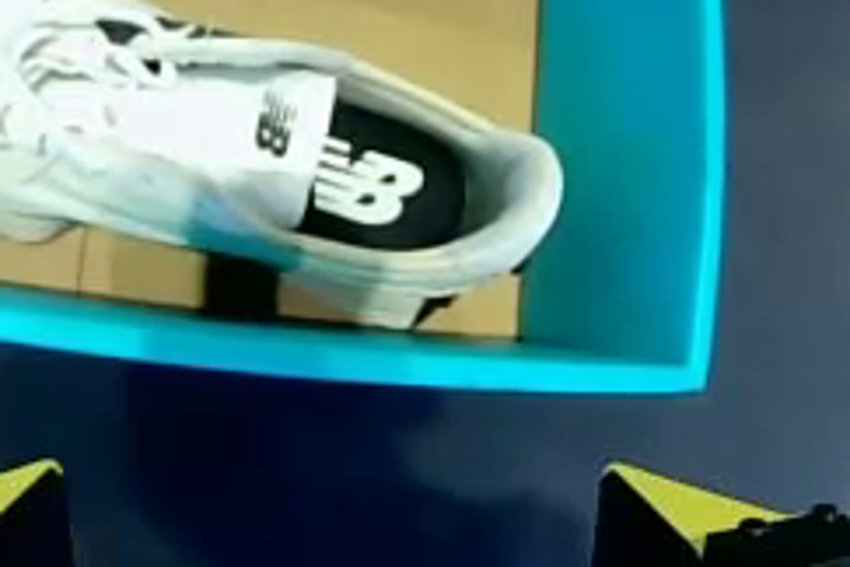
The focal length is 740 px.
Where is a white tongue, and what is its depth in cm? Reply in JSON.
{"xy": [253, 127], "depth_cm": 23.5}
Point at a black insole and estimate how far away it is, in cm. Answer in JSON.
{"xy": [393, 180], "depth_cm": 29.7}
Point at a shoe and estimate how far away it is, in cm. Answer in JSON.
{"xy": [26, 99], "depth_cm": 22.7}
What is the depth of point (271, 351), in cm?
19.4
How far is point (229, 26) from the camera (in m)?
0.34
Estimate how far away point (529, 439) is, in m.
0.36
